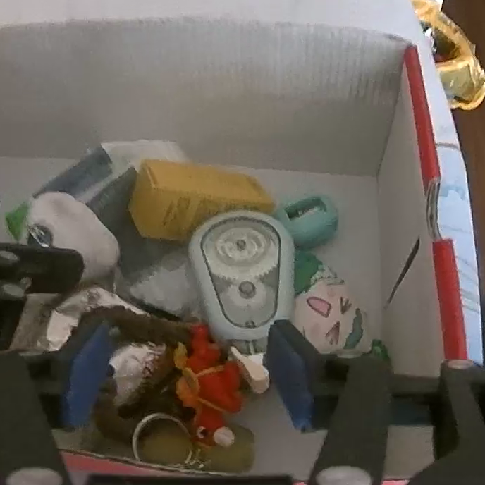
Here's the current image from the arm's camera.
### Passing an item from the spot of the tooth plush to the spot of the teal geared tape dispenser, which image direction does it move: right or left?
right

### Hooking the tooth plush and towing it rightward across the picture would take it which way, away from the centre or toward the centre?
toward the centre

